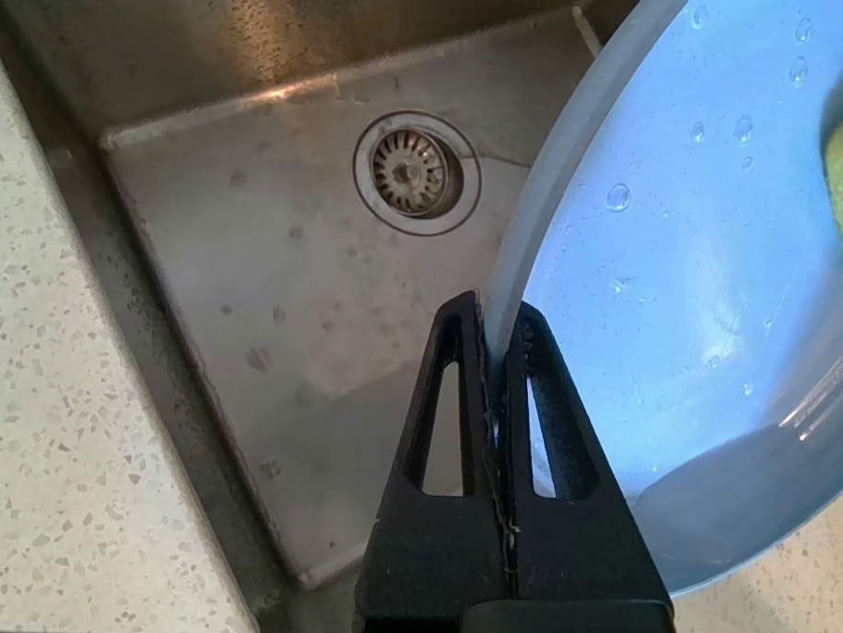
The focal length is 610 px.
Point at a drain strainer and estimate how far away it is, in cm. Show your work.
Location: (415, 163)
Edge pixels: (354, 173), (479, 173)
Apparent size = 479 - 354 = 125 px
True size ≈ 11.8 cm
Distance from the camera = focal length × true size / apparent size = 610 × 11.8 / 125 = 57.6 cm
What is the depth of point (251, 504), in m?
0.446
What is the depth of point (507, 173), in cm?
57.2
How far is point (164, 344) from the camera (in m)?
0.387
